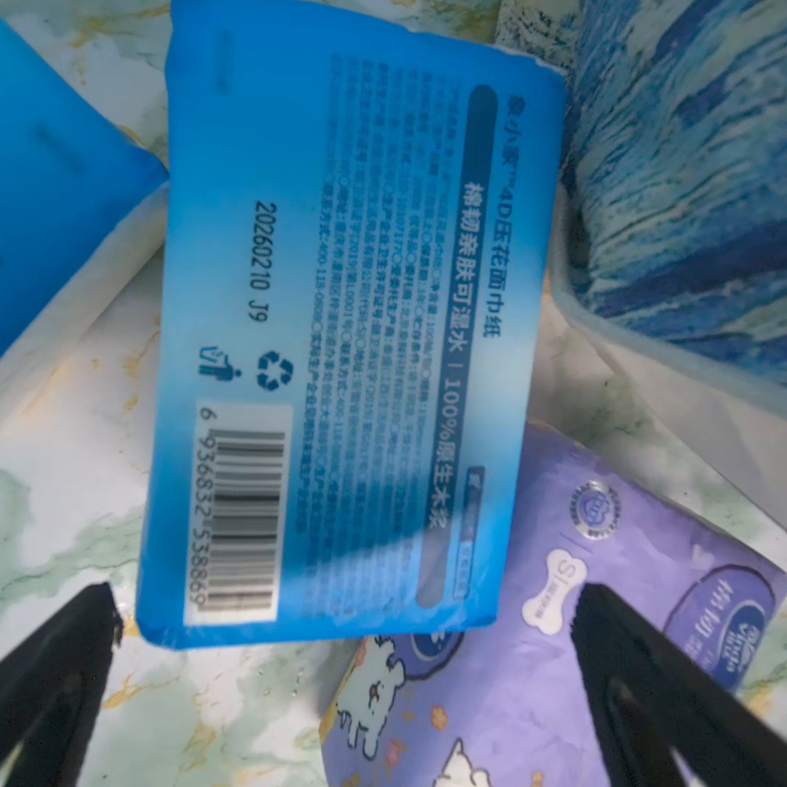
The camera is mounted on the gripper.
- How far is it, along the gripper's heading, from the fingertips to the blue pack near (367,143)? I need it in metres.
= 0.039
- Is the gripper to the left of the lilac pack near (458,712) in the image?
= yes
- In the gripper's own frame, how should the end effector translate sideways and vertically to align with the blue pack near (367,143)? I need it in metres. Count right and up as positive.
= 0.006, 0.078
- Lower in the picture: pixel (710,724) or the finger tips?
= pixel (710,724)
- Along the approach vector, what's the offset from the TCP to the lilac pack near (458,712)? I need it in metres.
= 0.015
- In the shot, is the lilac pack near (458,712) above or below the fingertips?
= below
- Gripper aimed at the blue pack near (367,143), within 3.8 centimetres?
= no
